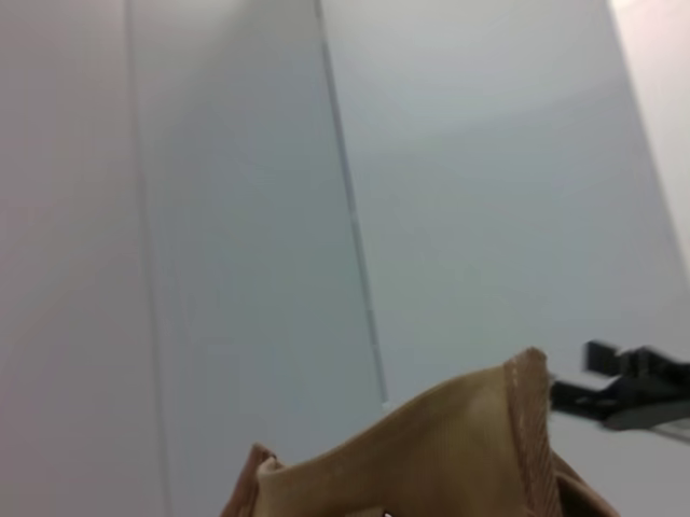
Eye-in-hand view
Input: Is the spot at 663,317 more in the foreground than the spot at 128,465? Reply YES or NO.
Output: NO.
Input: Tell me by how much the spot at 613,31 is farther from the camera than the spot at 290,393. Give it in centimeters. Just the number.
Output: 11.8
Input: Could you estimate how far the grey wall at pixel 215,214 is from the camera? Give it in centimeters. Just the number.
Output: 72.0
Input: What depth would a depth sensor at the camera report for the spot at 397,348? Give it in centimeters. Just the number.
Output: 95.9
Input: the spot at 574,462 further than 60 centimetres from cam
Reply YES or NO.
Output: YES.
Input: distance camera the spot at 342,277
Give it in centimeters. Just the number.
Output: 93.7
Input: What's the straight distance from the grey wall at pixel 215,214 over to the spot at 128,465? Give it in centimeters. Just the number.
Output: 28.6
